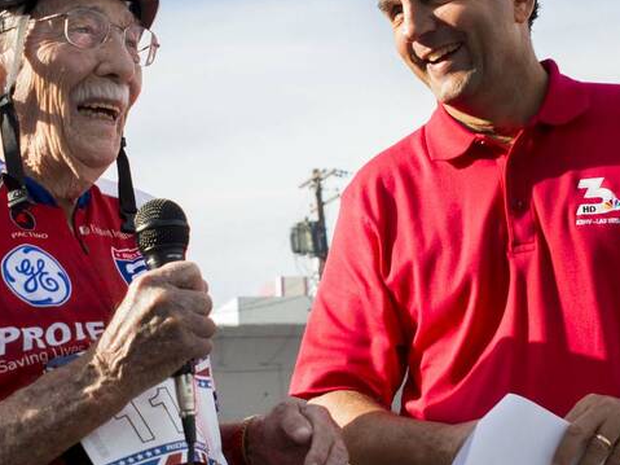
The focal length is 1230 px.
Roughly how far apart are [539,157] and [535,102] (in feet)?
0.48

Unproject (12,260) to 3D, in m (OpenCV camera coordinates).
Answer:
(-0.45, 0.04, 1.85)

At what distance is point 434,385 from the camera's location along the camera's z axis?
2336mm

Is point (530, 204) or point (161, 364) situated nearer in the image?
point (161, 364)

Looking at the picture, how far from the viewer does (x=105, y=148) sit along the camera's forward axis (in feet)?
6.71

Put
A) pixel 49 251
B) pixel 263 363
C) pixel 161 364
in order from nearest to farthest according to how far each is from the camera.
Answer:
pixel 161 364 → pixel 49 251 → pixel 263 363

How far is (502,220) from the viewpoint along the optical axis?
236cm

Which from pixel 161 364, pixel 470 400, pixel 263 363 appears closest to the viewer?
pixel 161 364

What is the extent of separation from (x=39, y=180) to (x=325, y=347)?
2.46 feet

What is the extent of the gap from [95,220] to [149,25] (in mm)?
404

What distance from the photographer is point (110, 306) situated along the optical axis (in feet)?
6.38

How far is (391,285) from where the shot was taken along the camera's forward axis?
2469 millimetres

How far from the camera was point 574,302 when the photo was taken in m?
2.23

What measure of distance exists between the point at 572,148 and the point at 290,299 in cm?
4466

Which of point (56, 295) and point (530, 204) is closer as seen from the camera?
point (56, 295)

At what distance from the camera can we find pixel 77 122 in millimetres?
2046

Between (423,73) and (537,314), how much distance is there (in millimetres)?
578

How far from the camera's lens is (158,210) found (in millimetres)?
1915

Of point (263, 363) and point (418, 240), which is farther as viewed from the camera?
point (263, 363)

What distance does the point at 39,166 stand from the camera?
2033mm

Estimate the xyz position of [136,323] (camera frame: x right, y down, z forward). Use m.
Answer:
(-0.23, 0.12, 1.61)

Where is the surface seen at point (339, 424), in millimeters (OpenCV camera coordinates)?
(57, 367, 2341)

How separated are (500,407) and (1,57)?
39.9 inches
